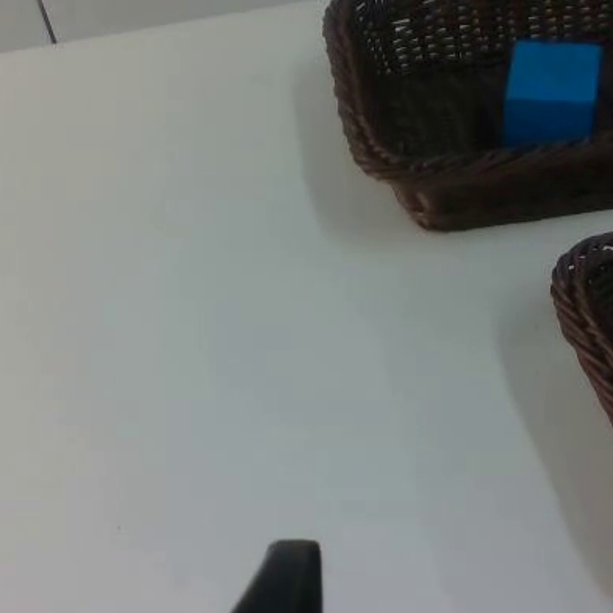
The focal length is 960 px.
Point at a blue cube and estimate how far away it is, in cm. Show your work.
Pixel: (551, 97)
Edges: (505, 93), (595, 98)
Apparent size = √((595 - 505)² + (98 - 93)²) = 90 px
Actual size ≈ 4.9 cm
Distance = focal length × actual size / apparent size = 960 × 4.9 / 90 = 52.3 cm
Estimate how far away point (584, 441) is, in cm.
46.7
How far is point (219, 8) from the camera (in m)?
0.737
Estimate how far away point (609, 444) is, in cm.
46.5
